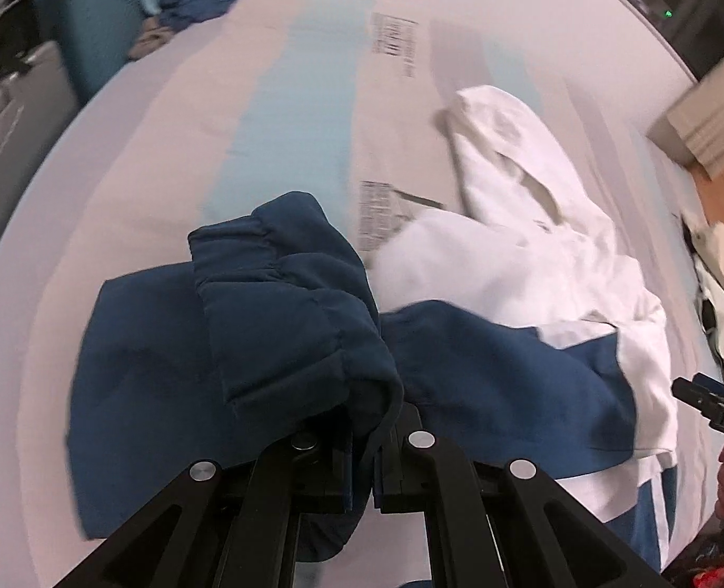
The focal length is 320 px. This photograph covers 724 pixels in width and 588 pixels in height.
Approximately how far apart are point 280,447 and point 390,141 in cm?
41.7

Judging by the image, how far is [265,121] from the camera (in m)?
0.369

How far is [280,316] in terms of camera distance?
0.085 meters

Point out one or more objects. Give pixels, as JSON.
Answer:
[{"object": "pale bed sheet", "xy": [11, 324]}, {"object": "teal suitcase", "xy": [96, 36]}]

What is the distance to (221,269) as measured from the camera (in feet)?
0.333

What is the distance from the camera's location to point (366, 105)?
1.402ft

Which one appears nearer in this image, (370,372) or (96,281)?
(370,372)

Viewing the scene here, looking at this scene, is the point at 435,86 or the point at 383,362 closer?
the point at 383,362

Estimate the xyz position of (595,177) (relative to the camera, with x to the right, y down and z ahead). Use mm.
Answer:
(529, -269, 553)

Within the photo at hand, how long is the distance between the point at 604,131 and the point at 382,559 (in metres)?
1.119

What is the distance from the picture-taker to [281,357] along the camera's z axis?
0.260ft

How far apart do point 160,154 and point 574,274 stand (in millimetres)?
553

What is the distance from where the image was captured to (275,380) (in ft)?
0.258

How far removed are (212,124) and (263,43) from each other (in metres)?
0.263

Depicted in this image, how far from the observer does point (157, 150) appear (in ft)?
1.033

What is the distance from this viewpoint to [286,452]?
72mm

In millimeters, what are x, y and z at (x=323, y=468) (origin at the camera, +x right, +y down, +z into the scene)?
(-10, 43, 70)

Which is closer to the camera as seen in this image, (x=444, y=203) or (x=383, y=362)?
(x=383, y=362)
